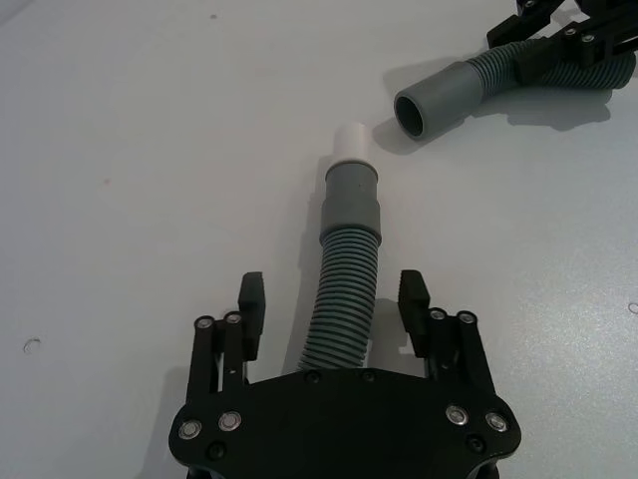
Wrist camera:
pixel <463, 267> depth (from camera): 0.168 m
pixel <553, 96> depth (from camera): 0.238 m
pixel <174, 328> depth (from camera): 0.166 m
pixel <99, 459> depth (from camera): 0.141 m
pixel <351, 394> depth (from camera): 0.097 m
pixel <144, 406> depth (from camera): 0.151 m
